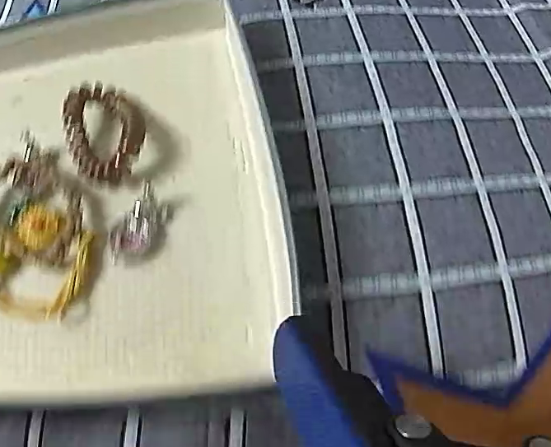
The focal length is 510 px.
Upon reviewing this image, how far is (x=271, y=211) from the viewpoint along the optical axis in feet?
0.679

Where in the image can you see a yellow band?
(39,290)

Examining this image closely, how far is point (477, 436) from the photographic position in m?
0.175

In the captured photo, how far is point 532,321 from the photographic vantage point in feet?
0.647

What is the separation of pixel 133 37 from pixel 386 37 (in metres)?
0.148

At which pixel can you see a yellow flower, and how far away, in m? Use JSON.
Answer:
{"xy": [37, 227], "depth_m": 0.204}

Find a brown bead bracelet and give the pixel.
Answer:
(111, 133)

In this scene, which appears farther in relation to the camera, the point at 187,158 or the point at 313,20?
the point at 313,20

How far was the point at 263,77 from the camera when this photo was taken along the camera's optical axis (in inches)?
10.30

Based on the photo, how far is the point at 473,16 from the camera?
294 millimetres

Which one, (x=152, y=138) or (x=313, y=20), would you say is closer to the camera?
(x=152, y=138)

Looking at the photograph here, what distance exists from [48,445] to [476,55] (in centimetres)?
29.6

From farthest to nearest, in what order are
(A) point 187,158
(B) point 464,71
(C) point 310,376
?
(B) point 464,71, (A) point 187,158, (C) point 310,376

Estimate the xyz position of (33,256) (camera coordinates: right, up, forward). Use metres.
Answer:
(-0.104, -0.015, 0.202)

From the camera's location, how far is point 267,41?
0.906 ft

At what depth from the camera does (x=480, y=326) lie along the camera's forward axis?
7.73 inches

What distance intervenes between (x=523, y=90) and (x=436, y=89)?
0.190 feet

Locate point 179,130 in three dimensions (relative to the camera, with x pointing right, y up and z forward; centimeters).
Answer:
(-4.7, 4.6, 24.3)

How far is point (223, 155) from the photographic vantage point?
235 millimetres

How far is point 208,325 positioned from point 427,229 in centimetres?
10.3
